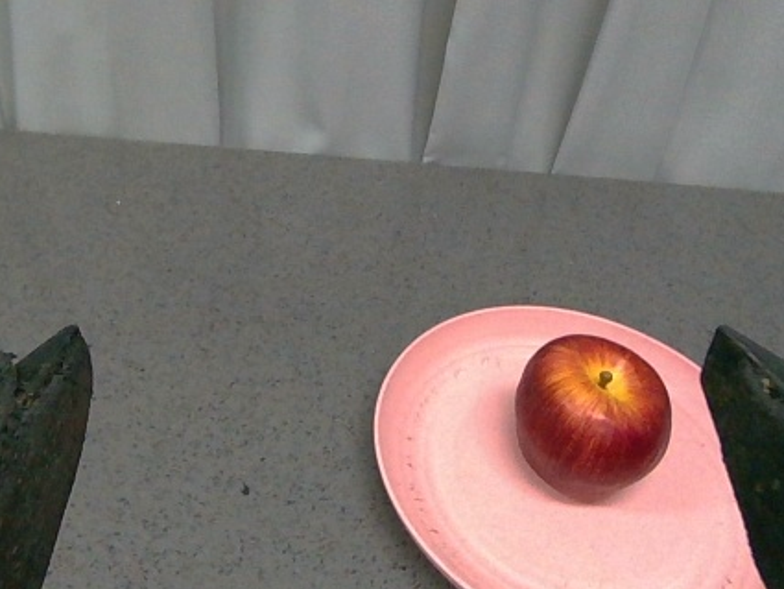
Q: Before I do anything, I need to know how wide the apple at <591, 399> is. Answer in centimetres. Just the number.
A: 8.2
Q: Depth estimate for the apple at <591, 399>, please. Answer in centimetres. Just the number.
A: 37.5
